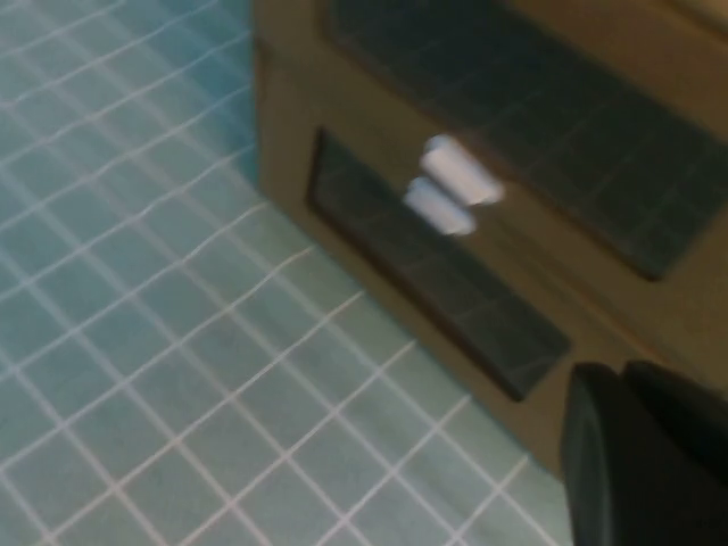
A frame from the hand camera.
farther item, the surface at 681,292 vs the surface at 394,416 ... the surface at 394,416
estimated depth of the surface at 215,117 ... 20.6 inches
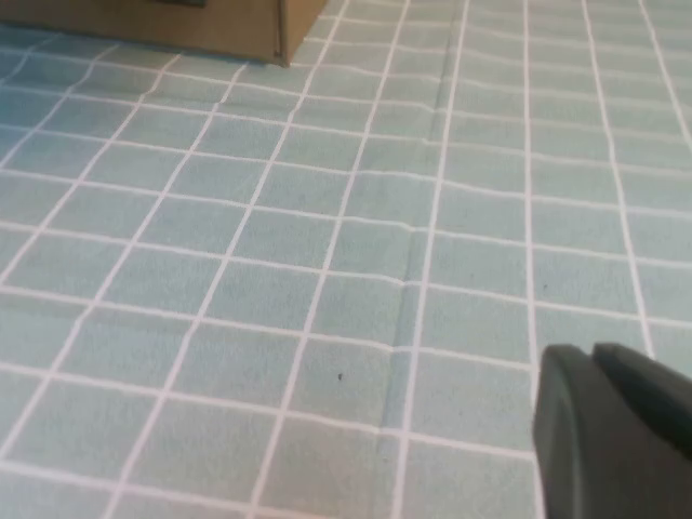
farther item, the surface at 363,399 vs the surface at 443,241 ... the surface at 443,241
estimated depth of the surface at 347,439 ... 9.6 inches
